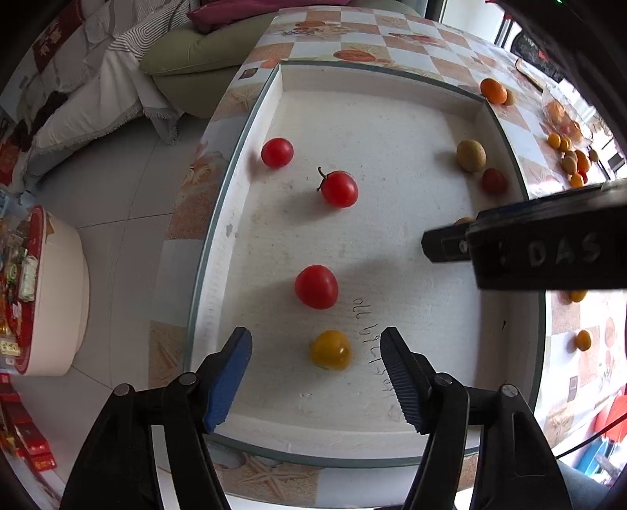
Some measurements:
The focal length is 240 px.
Q: What depth would a depth sensor at the camera report for the surface at (x=205, y=73)?
A: The surface at (x=205, y=73) is at a depth of 56.7 centimetres.
Q: Estimate the real-world distance between the surface at (x=394, y=215) and the surface at (x=447, y=130).
A: The 3D distance between the surface at (x=394, y=215) and the surface at (x=447, y=130) comes to 12.2 centimetres.
Q: Can you measure the surface at (x=172, y=103) to the surface at (x=205, y=73)?
A: The 3D distance between the surface at (x=172, y=103) and the surface at (x=205, y=73) comes to 24.8 centimetres.
Q: Is the surface at (x=140, y=279) further away from the camera than the surface at (x=447, y=130)?
A: Yes.
Q: Please compute the straight-line distance between the surface at (x=302, y=87) and the surface at (x=140, y=279).
A: distance from the surface at (x=302, y=87) to the surface at (x=140, y=279) is roughly 89.8 centimetres
Q: How far away from the viewer does the surface at (x=394, y=215) sit?
A: The surface at (x=394, y=215) is at a depth of 15.2 centimetres.
Q: What is the depth value of the surface at (x=302, y=87)?
A: Seen from the camera, the surface at (x=302, y=87) lies at a depth of 19.1 centimetres.
